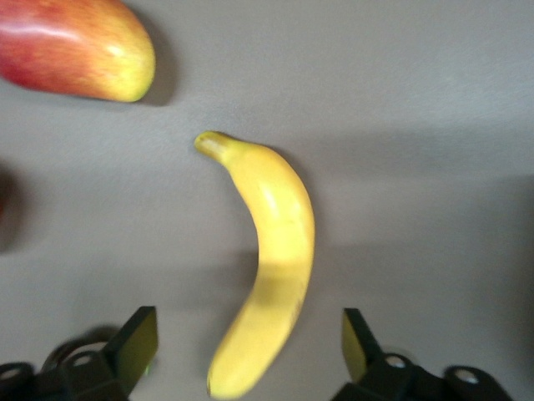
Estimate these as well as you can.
How far from the camera would you say the apple is in centimeters? Reply in plain English.
=> 17.1 centimeters from the camera.
Must the jaws be moved left so they line up with the apple? True or false?
=> true
How far does the TCP still need to travel forward to reach the level of the banana in centimeters? Reply in plain English.
=> It's 3.6 centimeters.
